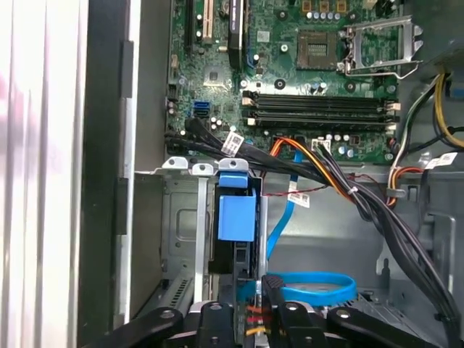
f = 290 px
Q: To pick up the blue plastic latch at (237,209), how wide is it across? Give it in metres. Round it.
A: 0.02
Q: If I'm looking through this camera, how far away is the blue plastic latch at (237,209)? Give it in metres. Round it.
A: 0.17
